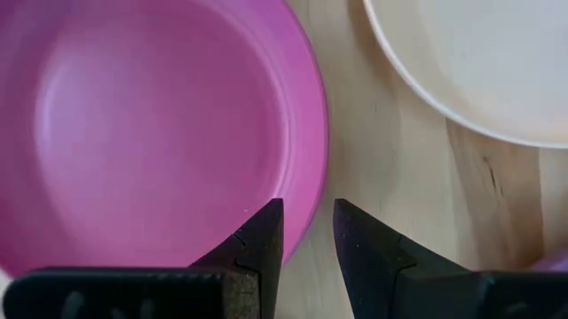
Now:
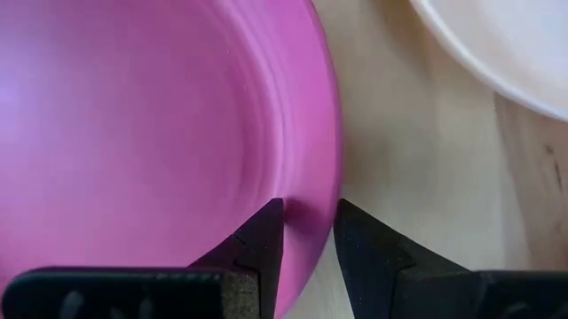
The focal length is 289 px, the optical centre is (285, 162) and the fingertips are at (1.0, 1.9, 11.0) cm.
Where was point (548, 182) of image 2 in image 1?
[486, 183]
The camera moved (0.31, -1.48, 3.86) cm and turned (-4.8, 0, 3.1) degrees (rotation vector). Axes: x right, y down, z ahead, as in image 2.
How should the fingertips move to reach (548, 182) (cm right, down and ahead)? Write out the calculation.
In image 1: (486, 183)
Lens distortion: small
Corrected for the turn = (486, 183) rotated by (4.8, 0, -3.1) degrees = (486, 148)
Shift in x = 486 − 548 = -62 px
Pixels from centre = 486 − 285 = 201 px
Depth = (focal length × move right − pixels from centre × move ahead) ÷ shift = (289 × 0.31 − 201 × 3.86) ÷ (-62) = (89.59 − 775.86) ÷ (-62) = -686.27 ÷ (-62) = 11.1 cm
Right of the camera ≈ 10.3 cm
Down from the camera ≈ 0.8 cm
From the fingertips = (right, down, depth) − fingertips = (10.3, 0.8, 11.1) − (1.0, 1.9, 11.0) = (9.3, -1.1, 0.1) cm
Is that point where the fingertips would close? no
